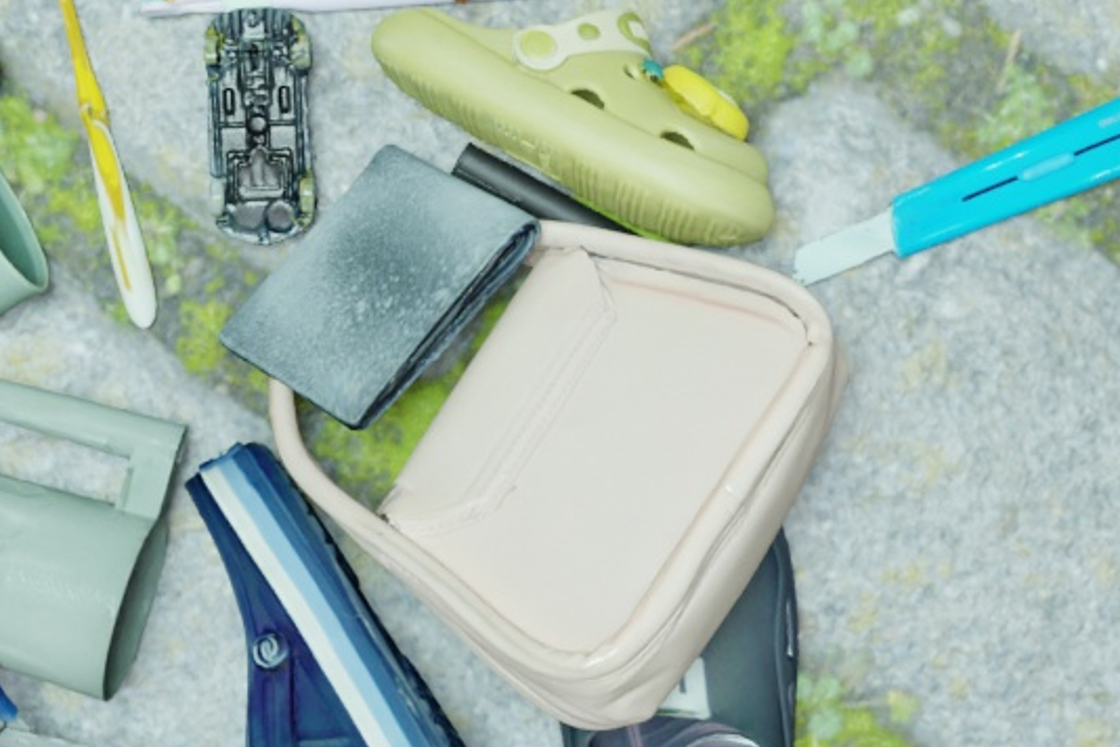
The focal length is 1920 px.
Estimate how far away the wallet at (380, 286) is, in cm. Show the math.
Edge pixels: (473, 184), (292, 390)
Real size: about 11.7 cm
Apparent size = sqrt((473 - 292)^2 + (390 - 184)^2) = 274 px
Distance = focal length * real size / apparent size = 1920 * 11.7 / 274 = 82.0 cm
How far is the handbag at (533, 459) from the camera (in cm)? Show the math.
Edge pixels: (273, 378), (647, 719)
Real size: about 21.2 cm
Apparent size = sqrt((647 - 273)^2 + (719 - 378)^2) = 506 px
Distance = focal length * real size / apparent size = 1920 * 21.2 / 506 = 80.4 cm
